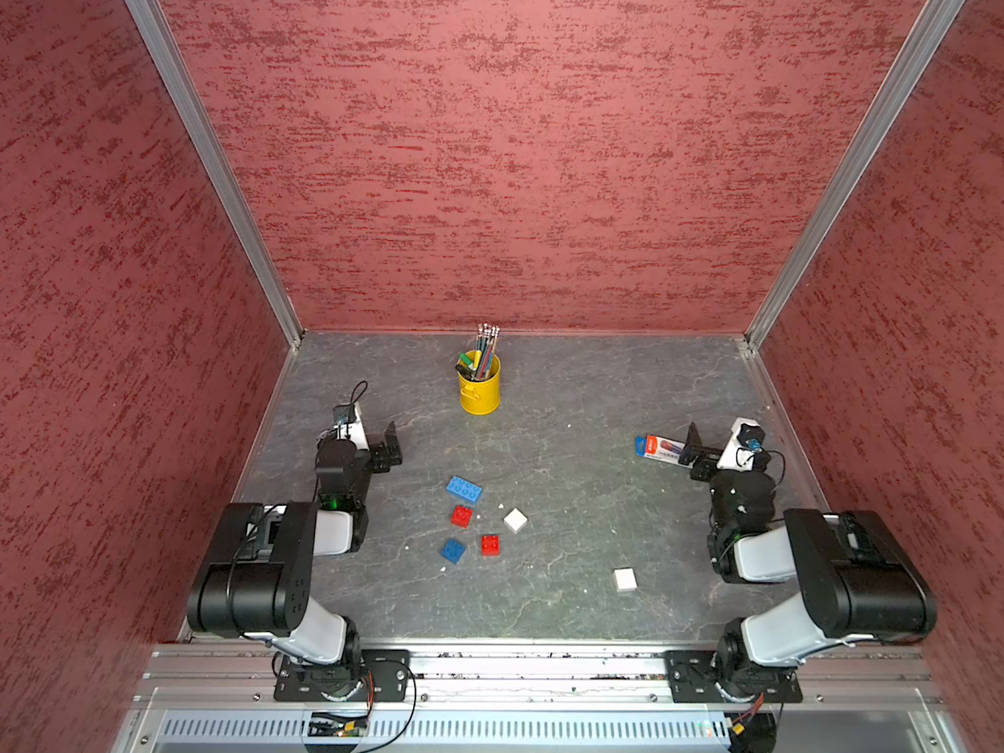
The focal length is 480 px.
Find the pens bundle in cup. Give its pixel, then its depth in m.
(476, 365), 1.018 m
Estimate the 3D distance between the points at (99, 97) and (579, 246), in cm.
82.9
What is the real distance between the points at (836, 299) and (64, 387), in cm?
130.0
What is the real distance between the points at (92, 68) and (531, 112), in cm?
63.8
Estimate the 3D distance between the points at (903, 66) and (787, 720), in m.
1.044
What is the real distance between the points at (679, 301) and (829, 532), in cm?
77.3
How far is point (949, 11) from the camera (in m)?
0.720
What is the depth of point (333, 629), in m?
0.635
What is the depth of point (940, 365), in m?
0.745
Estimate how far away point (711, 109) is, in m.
0.841
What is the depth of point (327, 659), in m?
0.620
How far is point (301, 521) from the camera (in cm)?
49.9
